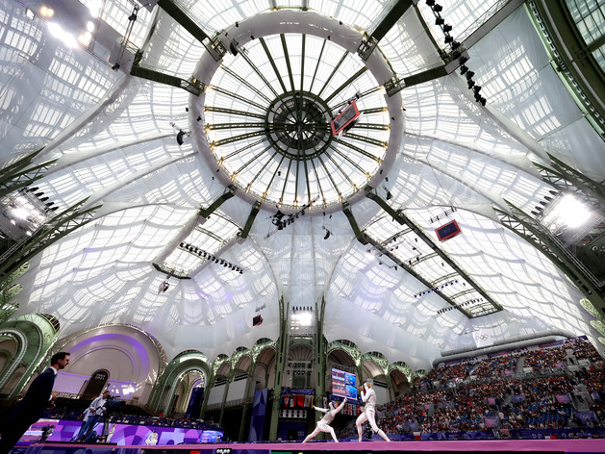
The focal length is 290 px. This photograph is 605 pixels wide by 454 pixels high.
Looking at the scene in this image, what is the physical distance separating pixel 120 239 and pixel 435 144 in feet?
103

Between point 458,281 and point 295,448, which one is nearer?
point 295,448

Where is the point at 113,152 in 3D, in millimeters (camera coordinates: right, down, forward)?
(-14657, -5804, 22851)

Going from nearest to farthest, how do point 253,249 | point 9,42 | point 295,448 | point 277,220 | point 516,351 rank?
point 295,448 < point 9,42 < point 277,220 < point 253,249 < point 516,351

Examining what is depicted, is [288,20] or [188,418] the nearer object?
[288,20]

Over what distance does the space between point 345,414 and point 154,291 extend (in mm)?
28798

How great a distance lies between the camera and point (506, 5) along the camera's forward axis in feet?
47.6

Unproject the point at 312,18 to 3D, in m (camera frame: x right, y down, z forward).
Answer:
(0.59, -12.81, 18.12)

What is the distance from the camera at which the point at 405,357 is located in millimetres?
43703

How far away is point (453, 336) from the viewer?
4781 cm

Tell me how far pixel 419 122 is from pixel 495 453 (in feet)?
76.4

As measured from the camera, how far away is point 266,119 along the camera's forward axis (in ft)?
83.8

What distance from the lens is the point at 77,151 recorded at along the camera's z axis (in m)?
21.4

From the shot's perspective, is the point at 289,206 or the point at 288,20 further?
the point at 289,206

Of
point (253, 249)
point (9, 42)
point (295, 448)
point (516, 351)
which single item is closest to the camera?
point (295, 448)

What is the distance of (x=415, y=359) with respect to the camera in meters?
44.9

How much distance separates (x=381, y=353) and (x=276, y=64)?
126 ft

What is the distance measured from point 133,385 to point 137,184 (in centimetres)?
3009

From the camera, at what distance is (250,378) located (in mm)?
37600

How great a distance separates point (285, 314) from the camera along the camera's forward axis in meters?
36.6

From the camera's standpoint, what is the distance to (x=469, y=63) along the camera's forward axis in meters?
17.6

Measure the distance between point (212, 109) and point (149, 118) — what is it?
4.69m

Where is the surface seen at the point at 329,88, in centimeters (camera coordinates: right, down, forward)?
(221, -1137, 2410)
